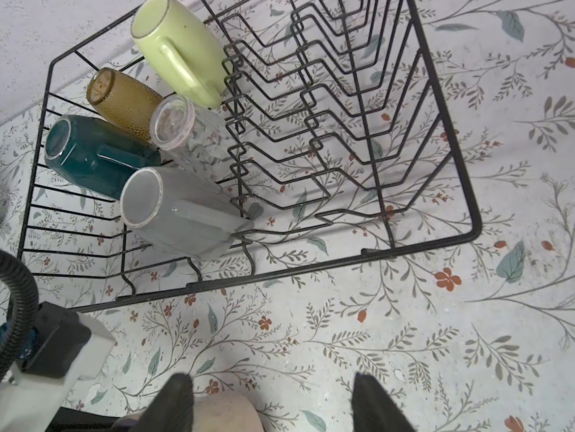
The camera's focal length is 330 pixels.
(1) which one closer to gripper, the amber tumbler or the lime-green mug?
Solution: lime-green mug
